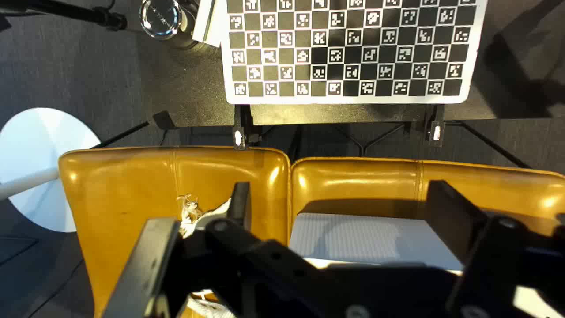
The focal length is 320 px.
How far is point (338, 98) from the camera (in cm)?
39.9
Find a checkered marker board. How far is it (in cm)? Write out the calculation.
Position in the image: (314, 51)
Edge pixels: (222, 51), (476, 51)
Size in pixels = 476 - 222 = 254 px
True size ≈ 29.2 cm
Distance from the camera = focal length · true size / size in pixels = 320 · 29.2 / 254 = 36.8 cm
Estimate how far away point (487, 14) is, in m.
0.428
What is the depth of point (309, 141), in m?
1.251
